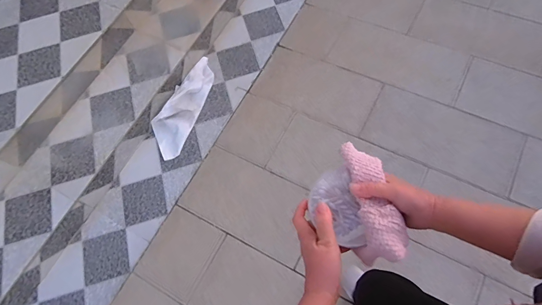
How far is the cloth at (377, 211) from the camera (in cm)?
42.6
